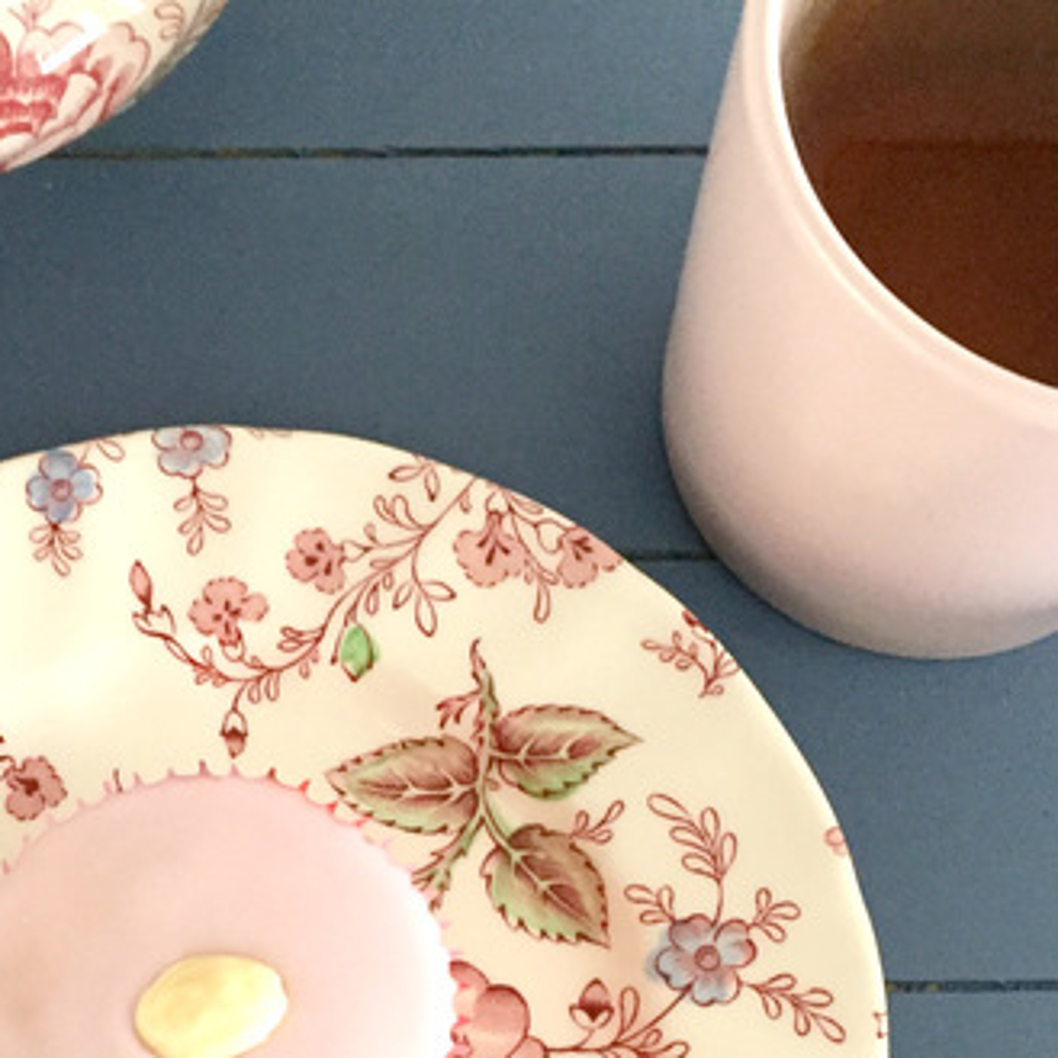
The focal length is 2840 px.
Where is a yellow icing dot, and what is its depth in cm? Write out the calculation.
Pixel: (210, 1008)
Edges: (133, 1027), (284, 992)
Size in pixels = √((284 - 133)² + (1027 - 992)²) = 155 px
Actual size ≈ 2.0 cm
Depth = focal length · actual size / size in pixels = 2840 · 2.0 / 155 = 36.6 cm
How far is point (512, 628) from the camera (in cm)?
40.6
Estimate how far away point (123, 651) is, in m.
0.412
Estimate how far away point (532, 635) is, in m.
0.405
